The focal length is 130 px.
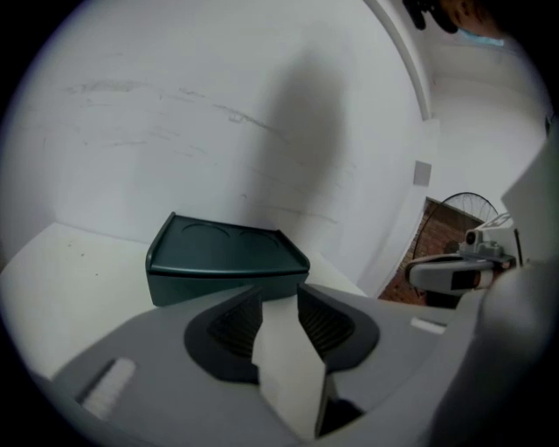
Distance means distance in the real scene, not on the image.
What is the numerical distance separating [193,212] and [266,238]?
0.154m

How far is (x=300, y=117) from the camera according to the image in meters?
0.240

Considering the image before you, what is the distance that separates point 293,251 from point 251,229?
10.4cm

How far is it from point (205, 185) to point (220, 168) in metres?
0.040

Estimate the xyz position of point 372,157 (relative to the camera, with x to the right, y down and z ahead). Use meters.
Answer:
(0.355, -0.253, 0.421)

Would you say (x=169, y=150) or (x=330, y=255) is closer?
(x=169, y=150)

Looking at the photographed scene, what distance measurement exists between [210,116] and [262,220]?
229 millimetres

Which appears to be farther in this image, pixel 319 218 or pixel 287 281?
pixel 319 218

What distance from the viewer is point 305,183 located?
1.044 ft

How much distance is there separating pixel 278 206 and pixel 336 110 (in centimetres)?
30.5

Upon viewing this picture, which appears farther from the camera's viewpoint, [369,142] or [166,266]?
[369,142]

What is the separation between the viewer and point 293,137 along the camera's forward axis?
255 millimetres

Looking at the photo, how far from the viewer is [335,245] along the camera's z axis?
1.680ft

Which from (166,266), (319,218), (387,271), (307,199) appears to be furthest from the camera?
(387,271)

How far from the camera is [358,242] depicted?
2.038ft

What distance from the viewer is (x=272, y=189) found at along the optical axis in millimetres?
281

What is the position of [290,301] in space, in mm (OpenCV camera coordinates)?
(19, 156, 236)

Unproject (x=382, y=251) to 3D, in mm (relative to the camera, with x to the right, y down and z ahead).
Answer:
(927, 269, 1021)

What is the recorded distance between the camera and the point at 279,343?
16.1 centimetres

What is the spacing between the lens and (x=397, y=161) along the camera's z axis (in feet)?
1.829

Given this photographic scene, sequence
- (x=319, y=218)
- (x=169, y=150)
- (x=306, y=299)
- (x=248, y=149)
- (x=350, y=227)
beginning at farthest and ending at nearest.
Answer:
(x=350, y=227)
(x=319, y=218)
(x=248, y=149)
(x=169, y=150)
(x=306, y=299)

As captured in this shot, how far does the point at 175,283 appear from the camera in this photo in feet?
0.383

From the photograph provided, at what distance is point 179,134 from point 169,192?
3.85 inches
